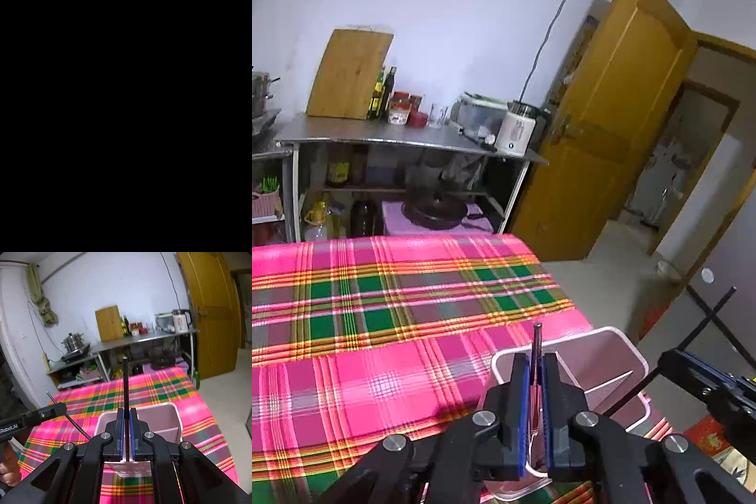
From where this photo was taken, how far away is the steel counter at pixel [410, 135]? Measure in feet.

3.6 feet.

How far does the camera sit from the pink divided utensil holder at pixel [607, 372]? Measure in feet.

0.9 feet.

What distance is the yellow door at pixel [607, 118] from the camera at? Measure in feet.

4.7 feet.

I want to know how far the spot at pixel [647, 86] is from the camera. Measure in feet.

4.5 feet.

